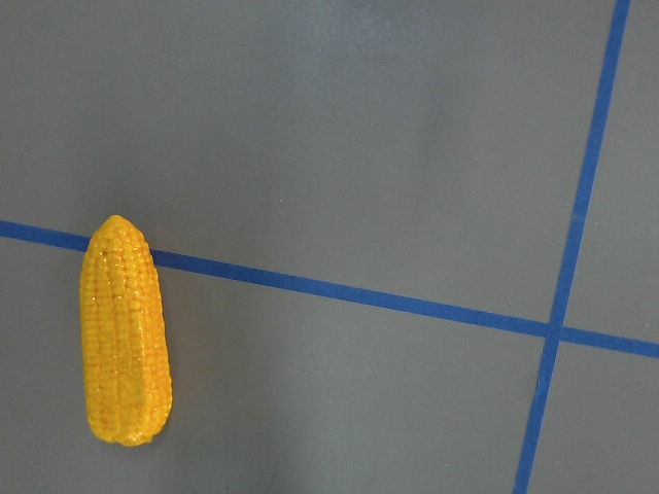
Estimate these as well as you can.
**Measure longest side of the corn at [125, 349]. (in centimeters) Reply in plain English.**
About 13 cm.

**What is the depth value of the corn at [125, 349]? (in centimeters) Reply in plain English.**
Close to 27 cm.

